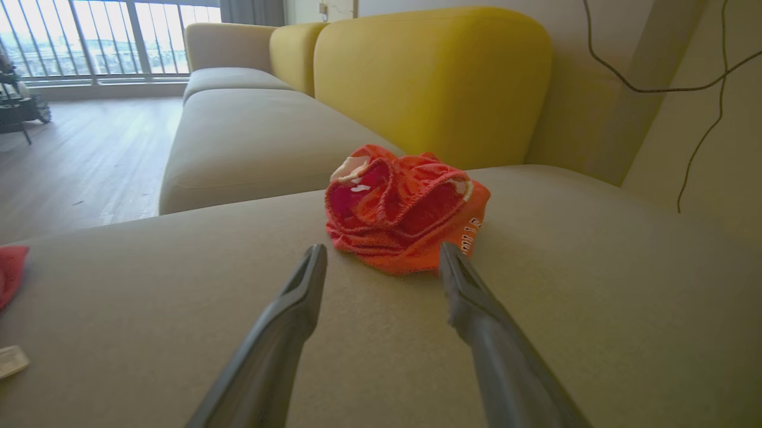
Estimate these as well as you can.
- does moving the yellow backrest cushion located at (435, 75) to the red cloth located at (406, 203) mean bringing it closer to the camera or farther from the camera? Answer in JSON.
- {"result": "closer"}
- Please say whether the red cloth located at (406, 203) is too wide for gripper fingers that open to 6.4 cm. Answer in JSON.
- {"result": true}
- Is the yellow backrest cushion located at (435, 75) located up or down from the red cloth located at (406, 203), as seen in the picture? Answer in JSON.
- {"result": "up"}
